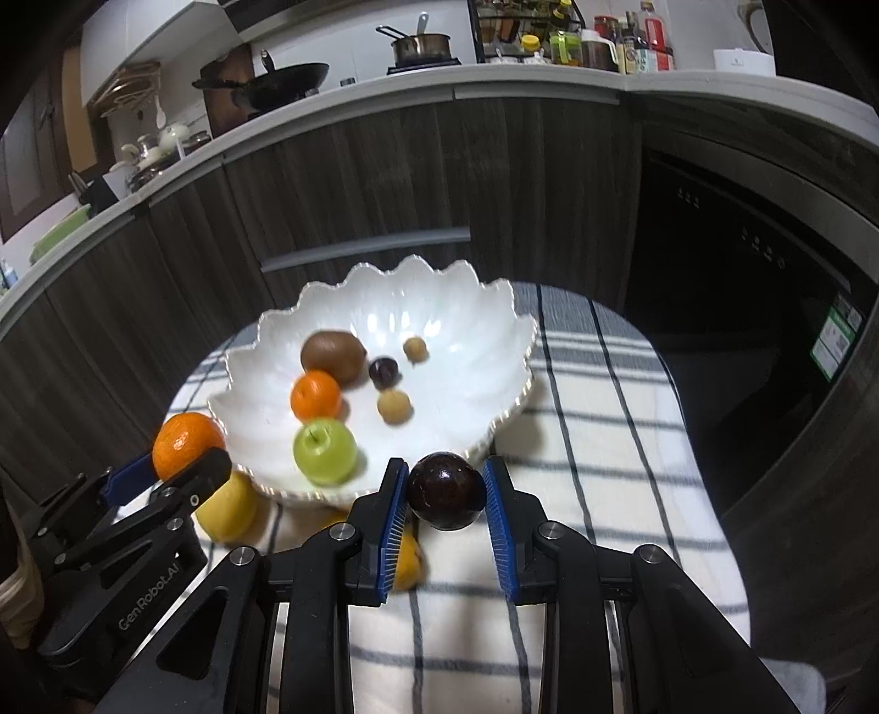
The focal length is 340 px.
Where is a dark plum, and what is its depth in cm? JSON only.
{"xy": [444, 489], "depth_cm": 10.5}
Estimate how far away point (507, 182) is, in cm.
65.0
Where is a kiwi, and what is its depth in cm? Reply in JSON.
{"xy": [337, 353], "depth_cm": 29.4}
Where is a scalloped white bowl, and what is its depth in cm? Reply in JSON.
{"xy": [471, 385], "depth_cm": 29.8}
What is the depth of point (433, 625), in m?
0.168
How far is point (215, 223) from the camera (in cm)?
71.3
